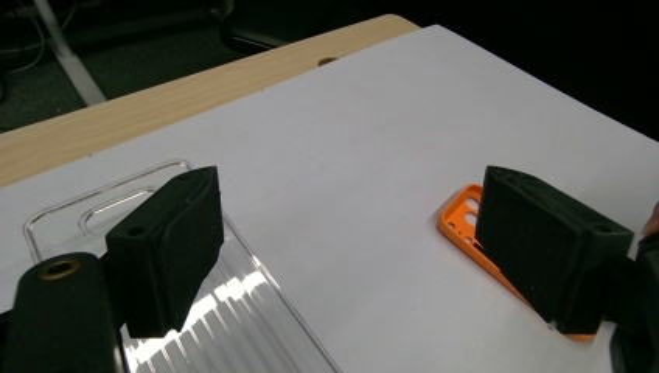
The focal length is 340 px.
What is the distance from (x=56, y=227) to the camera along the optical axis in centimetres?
26.8

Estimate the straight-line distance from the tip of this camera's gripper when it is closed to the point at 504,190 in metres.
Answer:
0.044

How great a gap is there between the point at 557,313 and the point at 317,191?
0.873ft

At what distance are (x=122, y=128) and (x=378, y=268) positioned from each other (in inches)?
12.39

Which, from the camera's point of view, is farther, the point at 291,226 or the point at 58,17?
the point at 58,17

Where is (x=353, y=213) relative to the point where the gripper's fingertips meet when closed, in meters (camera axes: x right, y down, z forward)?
(0.014, 0.020, 0.209)

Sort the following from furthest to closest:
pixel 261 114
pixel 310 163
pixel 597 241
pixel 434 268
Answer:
pixel 261 114 → pixel 310 163 → pixel 434 268 → pixel 597 241

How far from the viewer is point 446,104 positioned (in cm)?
46.1

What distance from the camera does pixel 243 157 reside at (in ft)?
1.132

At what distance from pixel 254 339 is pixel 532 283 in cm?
20.5

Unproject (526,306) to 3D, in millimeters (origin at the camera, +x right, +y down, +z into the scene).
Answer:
(170, 104, 286)

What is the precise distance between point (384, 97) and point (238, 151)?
0.697 feet

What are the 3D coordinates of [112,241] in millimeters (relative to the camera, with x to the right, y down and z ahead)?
(-41, 11, 64)

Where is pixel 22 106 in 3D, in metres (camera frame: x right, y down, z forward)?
(-1.086, -0.284, 1.189)

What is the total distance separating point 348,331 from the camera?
251 mm

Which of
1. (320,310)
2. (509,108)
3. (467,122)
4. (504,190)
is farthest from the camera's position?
(509,108)

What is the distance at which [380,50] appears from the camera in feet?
1.721

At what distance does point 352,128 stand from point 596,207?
11.44 inches

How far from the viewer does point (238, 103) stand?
1.304ft

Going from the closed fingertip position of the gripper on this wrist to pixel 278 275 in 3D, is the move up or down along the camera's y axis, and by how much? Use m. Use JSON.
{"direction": "down", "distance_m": 0.066}

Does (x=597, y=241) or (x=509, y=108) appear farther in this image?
(x=509, y=108)

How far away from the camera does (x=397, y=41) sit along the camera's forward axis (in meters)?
0.553

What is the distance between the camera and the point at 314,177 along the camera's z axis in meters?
0.342

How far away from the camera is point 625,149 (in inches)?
18.02

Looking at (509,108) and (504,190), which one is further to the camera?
(509,108)

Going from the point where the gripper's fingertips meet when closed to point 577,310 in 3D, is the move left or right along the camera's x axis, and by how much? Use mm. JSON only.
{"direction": "right", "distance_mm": 43}

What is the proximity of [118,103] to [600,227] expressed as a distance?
459 mm
